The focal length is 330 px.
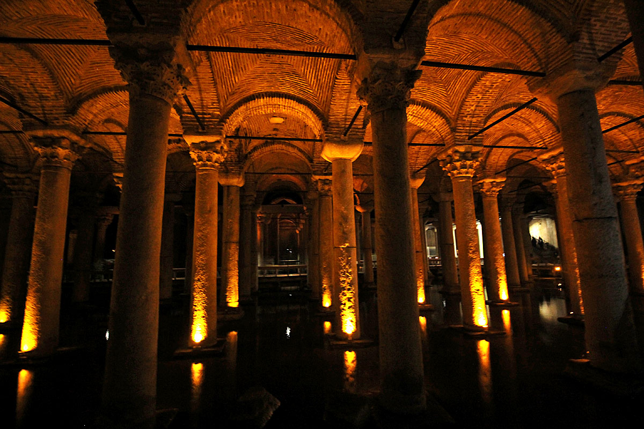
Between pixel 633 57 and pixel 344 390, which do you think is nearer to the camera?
pixel 344 390

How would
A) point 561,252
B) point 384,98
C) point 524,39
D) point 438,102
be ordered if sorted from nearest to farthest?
point 384,98
point 524,39
point 438,102
point 561,252

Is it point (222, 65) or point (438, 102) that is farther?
point (438, 102)

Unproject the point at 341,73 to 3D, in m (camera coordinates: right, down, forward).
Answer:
(0.39, -2.90, 6.73)

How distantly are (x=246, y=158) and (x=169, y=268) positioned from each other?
6.10 metres

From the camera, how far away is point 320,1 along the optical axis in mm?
5227

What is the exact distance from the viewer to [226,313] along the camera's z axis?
9.89 m

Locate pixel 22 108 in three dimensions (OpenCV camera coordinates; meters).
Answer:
(-5.84, -2.07, 6.41)

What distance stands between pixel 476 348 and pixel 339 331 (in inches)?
109

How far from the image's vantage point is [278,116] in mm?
10070

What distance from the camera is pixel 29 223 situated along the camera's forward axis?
30.7 ft

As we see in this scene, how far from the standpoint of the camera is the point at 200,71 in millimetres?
6578

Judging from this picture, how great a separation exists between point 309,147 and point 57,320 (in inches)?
310

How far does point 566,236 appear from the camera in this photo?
8516 millimetres

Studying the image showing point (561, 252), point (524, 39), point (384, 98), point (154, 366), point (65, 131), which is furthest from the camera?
point (561, 252)

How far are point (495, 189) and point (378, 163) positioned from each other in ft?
29.6

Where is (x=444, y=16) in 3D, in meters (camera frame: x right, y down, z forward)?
(2.12, -3.44, 5.69)

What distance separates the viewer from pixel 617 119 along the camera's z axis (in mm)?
9570

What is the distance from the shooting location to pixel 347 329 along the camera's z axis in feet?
23.4

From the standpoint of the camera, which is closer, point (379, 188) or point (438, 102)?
point (379, 188)

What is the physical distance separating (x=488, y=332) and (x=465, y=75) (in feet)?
19.4

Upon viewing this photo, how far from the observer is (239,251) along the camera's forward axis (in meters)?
14.0

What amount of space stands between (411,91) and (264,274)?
16497 mm
